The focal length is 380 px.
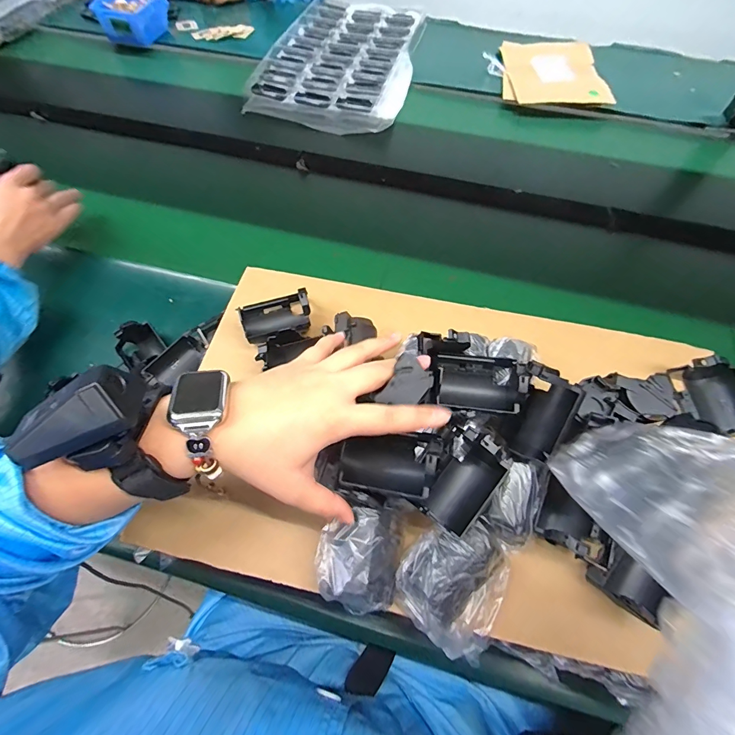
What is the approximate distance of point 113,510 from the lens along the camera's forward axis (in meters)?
0.26

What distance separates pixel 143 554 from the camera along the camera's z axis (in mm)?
329

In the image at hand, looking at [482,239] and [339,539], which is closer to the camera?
[339,539]

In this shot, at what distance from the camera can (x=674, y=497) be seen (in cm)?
15.6

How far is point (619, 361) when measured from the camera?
0.36 m

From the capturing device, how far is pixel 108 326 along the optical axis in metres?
0.50

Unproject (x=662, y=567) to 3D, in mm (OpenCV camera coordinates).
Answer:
(109, 74, 142)

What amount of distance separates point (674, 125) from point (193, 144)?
1.00 metres

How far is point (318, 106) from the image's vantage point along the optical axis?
2.646 feet

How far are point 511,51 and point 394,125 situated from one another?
1.370ft

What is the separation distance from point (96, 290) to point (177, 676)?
475mm

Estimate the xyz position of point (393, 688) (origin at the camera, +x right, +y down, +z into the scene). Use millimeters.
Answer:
(27, 334, 398)

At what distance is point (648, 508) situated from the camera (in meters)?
0.16

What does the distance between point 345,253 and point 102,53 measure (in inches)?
36.40

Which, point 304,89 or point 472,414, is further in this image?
point 304,89

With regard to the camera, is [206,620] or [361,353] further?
[206,620]

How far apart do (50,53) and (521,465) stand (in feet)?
4.77

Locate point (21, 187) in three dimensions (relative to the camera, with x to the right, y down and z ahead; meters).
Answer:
(-0.454, -0.236, 0.502)

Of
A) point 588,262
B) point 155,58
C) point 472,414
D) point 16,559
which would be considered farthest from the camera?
point 155,58

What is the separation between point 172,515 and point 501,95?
996 mm

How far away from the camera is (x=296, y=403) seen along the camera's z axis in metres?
0.24

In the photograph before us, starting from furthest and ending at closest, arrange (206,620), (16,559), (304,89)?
(304,89)
(206,620)
(16,559)

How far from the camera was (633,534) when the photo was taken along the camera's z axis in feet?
0.51
